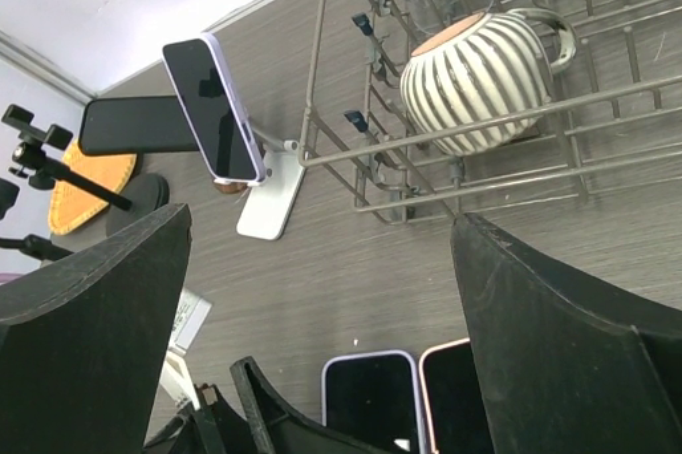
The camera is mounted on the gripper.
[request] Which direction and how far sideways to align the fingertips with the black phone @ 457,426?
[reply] right by 8.9cm
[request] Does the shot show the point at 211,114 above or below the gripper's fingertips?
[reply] above
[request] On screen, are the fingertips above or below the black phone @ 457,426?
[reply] above
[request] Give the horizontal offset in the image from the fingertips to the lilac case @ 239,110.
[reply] left by 8.0cm
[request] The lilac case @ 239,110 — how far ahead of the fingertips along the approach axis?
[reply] about 26.3cm
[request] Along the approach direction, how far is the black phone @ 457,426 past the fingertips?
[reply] about 0.5cm
